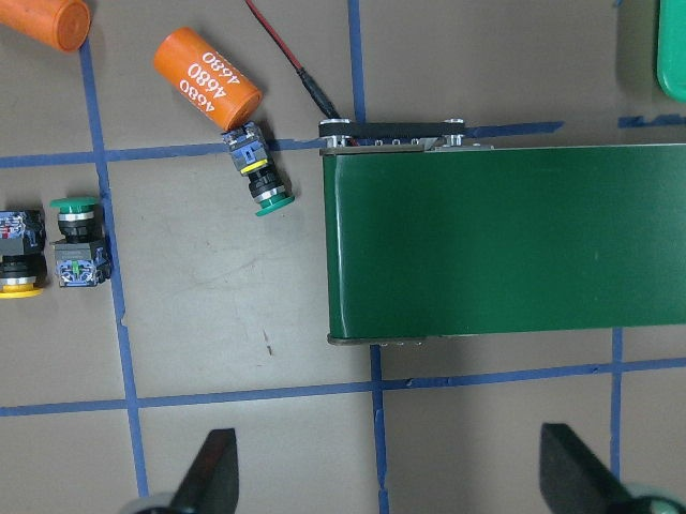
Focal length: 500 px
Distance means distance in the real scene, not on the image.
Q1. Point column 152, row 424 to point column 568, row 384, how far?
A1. approximately 41.4 centimetres

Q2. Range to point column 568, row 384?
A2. approximately 49.4 centimetres

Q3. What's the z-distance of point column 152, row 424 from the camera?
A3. approximately 49.1 centimetres

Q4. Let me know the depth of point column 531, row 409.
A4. approximately 49.8 centimetres

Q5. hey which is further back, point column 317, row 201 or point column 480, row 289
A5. point column 317, row 201

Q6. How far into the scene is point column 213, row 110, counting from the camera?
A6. approximately 40.9 centimetres

